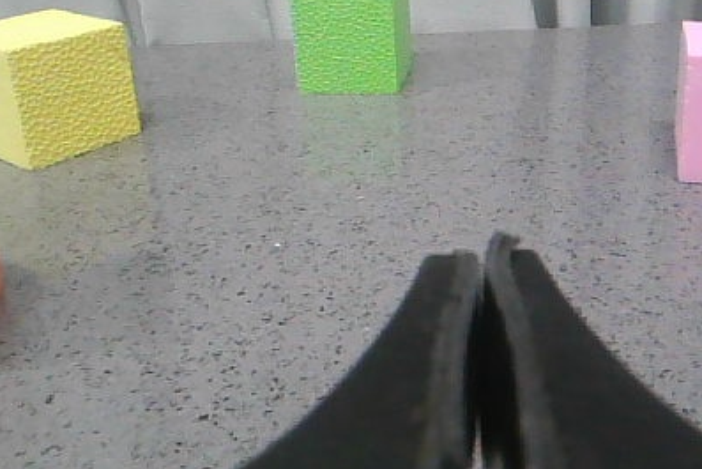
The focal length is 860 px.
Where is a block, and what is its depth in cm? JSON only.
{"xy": [43, 85], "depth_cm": 41.0}
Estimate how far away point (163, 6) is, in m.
0.621
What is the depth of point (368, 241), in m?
0.341
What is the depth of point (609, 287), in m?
0.307
